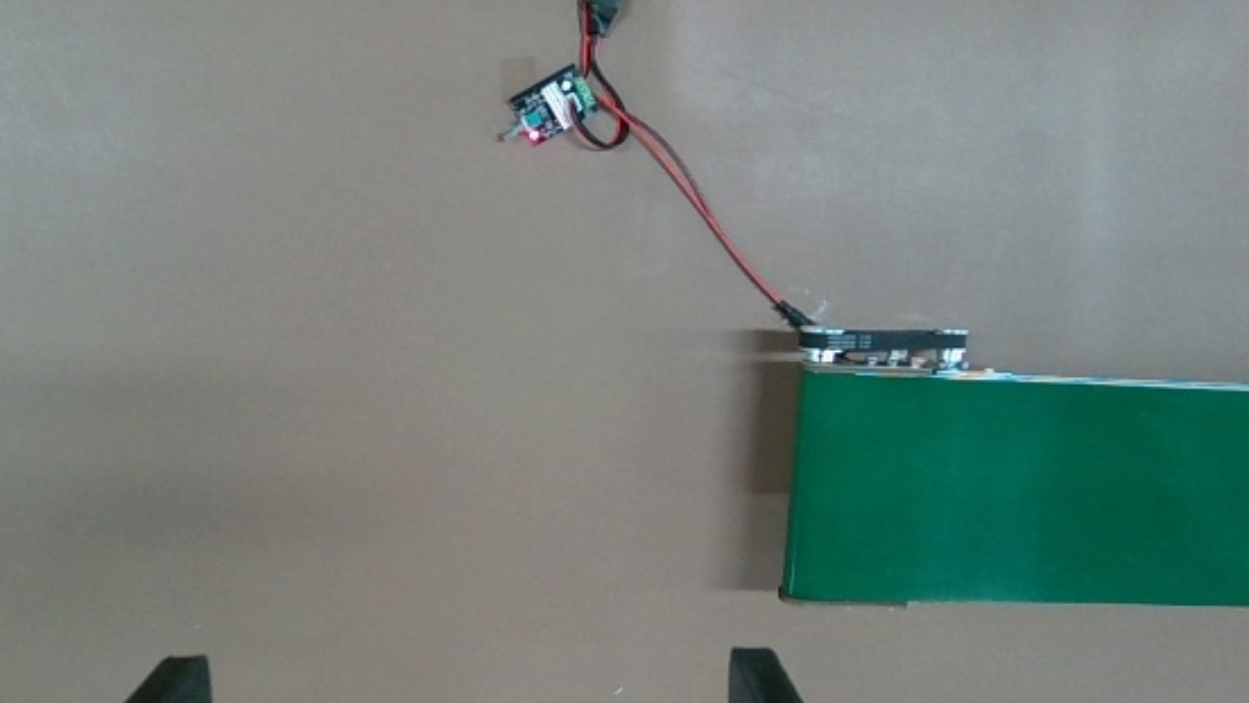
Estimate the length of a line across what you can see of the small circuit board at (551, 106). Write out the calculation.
Actual size ≈ 6.5 cm
Opposite edges: (502, 135), (588, 86)
Size in pixels = √((588 − 502)² + (135 − 86)²) = 99 px
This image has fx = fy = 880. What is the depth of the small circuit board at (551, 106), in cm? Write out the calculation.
Depth = focal length × actual size / size in pixels = 880 × 6.5 / 99 = 57.8 cm
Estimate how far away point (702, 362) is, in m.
0.612
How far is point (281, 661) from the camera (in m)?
0.623
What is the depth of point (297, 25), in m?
0.568
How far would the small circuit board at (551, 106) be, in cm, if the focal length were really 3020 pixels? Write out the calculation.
Depth = focal length × actual size / size in pixels = 3020 × 6.5 / 99 = 198.3 cm
